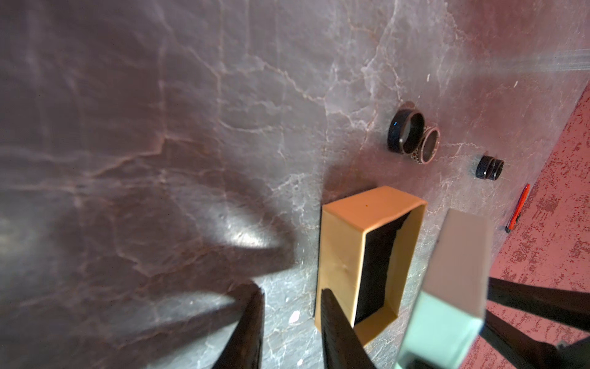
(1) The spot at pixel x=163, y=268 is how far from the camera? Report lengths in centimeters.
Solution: 6.7 centimeters.
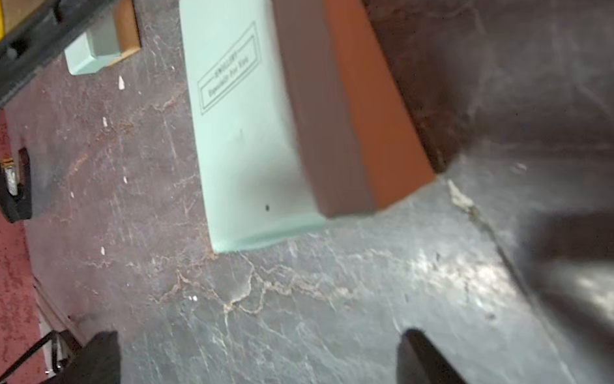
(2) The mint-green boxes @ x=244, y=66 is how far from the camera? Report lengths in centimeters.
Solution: 10.8 centimeters.
